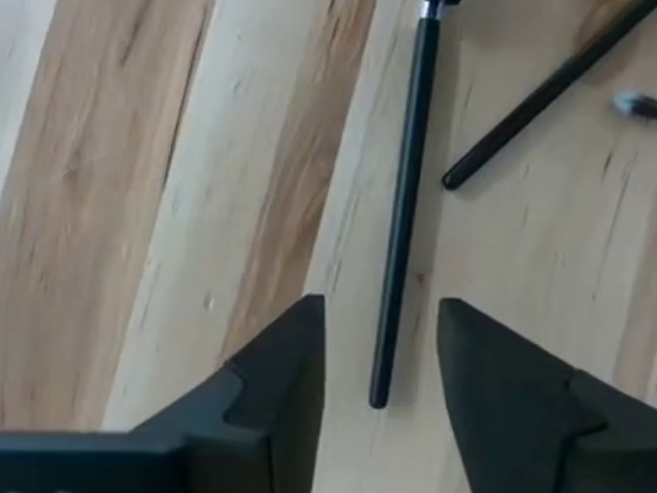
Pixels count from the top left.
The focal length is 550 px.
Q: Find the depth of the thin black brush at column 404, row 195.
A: 14.8 cm.
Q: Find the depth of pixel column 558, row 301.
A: 14.8 cm.
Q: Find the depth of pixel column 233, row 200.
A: 15.1 cm.
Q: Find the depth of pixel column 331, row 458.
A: 14.8 cm.
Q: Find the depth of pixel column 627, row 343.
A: 14.7 cm.
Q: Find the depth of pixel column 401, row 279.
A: 14.8 cm.
